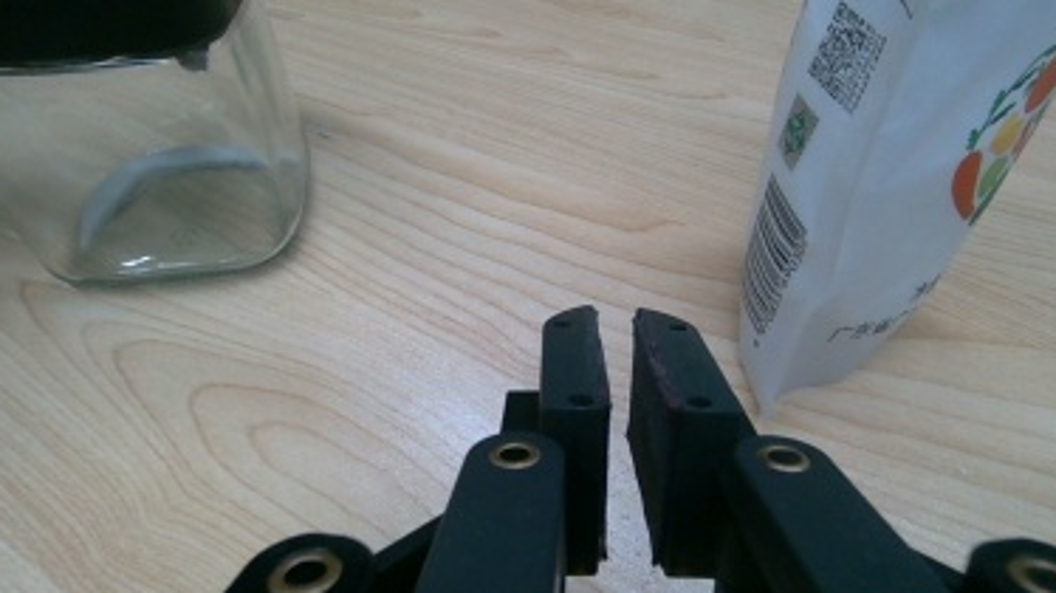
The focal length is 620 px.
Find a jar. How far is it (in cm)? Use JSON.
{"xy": [148, 170], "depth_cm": 15.4}
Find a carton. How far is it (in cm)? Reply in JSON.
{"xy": [882, 199], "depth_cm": 11.5}
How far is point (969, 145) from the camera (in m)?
0.11
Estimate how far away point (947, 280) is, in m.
0.19
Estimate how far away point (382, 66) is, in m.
0.28
